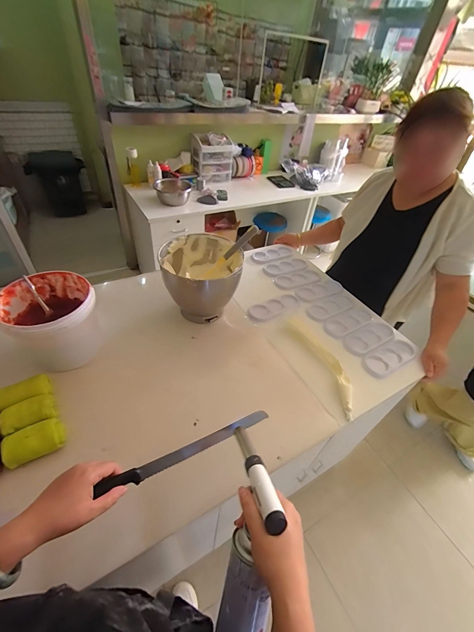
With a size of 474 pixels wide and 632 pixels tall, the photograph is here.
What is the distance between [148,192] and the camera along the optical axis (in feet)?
7.065

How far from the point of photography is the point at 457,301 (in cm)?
87.7

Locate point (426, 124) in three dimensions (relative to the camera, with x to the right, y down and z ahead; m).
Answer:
(0.556, -0.560, 0.816)

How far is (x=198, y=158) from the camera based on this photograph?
7.763 feet

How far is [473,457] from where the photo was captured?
1.590m

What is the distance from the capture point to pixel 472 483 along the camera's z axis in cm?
152.6

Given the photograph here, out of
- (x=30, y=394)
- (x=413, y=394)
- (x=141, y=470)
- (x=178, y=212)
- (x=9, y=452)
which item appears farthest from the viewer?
(x=178, y=212)

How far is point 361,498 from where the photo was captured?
4.758ft

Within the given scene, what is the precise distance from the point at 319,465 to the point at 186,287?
827 mm

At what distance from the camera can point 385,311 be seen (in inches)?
43.40

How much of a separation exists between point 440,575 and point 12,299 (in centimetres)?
198.6

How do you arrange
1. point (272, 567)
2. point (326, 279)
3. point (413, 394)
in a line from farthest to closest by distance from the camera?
point (413, 394), point (326, 279), point (272, 567)

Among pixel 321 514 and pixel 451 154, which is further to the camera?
pixel 321 514

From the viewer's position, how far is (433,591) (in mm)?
1219

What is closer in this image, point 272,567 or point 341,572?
point 272,567

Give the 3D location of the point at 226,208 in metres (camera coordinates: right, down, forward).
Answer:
(-0.080, -0.840, 2.187)

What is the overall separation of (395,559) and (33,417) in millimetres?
1656

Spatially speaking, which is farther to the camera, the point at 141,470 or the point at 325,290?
the point at 325,290

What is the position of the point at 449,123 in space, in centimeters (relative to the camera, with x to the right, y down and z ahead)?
(59.9, -54.3, 78.4)

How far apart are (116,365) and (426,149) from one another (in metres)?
1.121

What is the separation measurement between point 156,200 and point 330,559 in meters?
2.363

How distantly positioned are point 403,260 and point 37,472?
123.9 cm

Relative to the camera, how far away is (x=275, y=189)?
2.607 m
